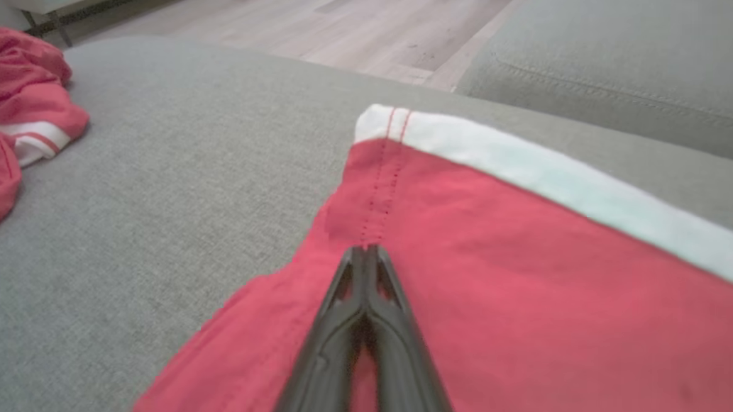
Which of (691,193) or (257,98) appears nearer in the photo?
(691,193)

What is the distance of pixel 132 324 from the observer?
122 mm

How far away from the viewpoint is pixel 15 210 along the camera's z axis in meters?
0.171

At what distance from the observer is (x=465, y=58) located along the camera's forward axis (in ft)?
3.702

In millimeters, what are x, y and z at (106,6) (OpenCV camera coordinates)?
(-1347, -1040, 1803)

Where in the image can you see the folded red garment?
[544,284]

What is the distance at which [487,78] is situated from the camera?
15.47 inches

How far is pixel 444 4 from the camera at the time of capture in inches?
59.89

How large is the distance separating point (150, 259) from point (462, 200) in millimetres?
130

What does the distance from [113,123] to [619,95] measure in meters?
0.417

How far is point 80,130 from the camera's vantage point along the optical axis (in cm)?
21.6

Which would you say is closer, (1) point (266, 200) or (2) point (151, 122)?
(1) point (266, 200)

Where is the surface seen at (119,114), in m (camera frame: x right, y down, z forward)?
(-0.168, -0.062, 0.236)

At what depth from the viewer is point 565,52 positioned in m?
0.362

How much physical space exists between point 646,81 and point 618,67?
28 mm

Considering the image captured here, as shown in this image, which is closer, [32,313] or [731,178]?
[32,313]

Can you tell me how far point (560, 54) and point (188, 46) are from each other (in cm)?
36.6

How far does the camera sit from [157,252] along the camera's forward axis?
0.145 metres
